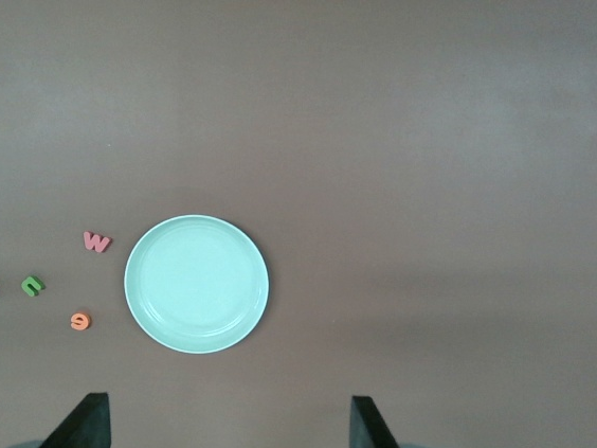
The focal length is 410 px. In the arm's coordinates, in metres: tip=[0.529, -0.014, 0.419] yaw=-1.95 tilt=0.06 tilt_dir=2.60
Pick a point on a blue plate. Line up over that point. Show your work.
Blue plate: at (196, 274)
Where the gripper would land: (252, 248)
Gap right in the image: about -0.082 m
Gap up in the image: about -0.040 m
Image right, in the arm's axes = (cos(yaw), sin(yaw)) = (cos(-1.95), sin(-1.95)) = (-0.370, -0.929)
Image up, in the arm's axes = (-sin(yaw), cos(yaw)) = (0.929, -0.370)
Move = gap right * image right + gap up * image up = -0.082 * (-0.370, -0.929) + (-0.040) * (0.929, -0.370) = (-0.007, 0.091) m
Target = tip + move = (0.529, -0.014) + (-0.007, 0.091) = (0.522, 0.077) m
Distance to move = sqrt((-0.007)^2 + 0.091^2) = 0.091 m
Lined up already (within 0.02 m)? 0.091 >= 0.02, so no
